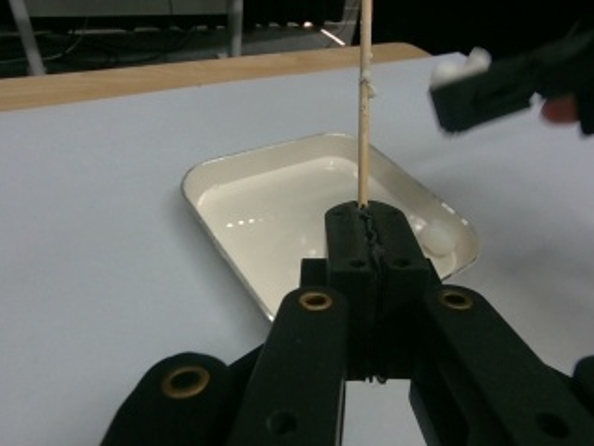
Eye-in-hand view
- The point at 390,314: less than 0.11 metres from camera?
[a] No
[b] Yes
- b
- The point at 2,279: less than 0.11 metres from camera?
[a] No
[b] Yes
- a
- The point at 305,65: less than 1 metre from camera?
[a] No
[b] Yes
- b
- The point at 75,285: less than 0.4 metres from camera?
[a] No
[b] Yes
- b
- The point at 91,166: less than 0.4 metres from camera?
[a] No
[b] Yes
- b
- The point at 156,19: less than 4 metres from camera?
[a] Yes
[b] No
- a
